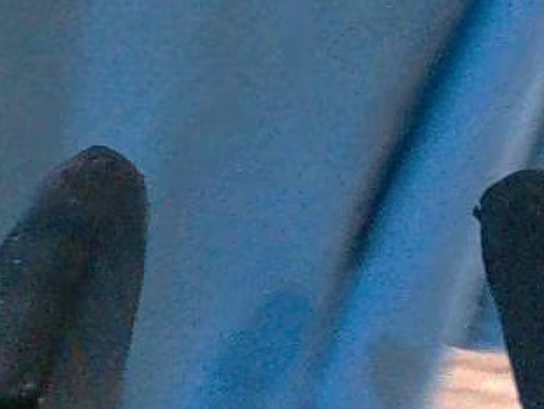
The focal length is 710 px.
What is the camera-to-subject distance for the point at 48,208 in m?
0.077

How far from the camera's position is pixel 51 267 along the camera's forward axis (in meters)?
0.067

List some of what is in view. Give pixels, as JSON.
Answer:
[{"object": "blue garment", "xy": [223, 83]}]

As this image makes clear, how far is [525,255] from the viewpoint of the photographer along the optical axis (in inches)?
3.49

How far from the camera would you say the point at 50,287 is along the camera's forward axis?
0.213ft

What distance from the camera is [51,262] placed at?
0.067m

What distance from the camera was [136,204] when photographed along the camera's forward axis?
9.0 centimetres

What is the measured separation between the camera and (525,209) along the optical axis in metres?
0.090
